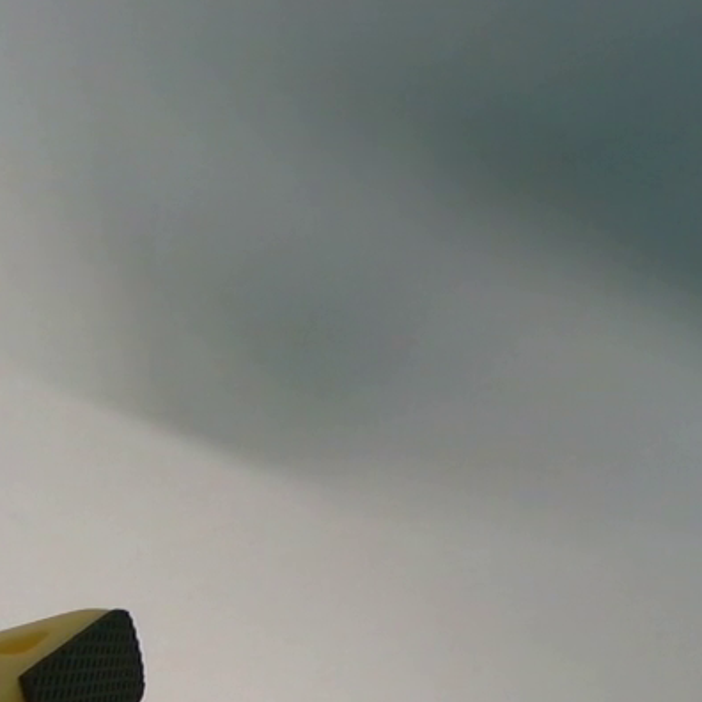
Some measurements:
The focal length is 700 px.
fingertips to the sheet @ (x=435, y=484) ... Left: 0 inches, up: 0 inches, forward: 1 inch
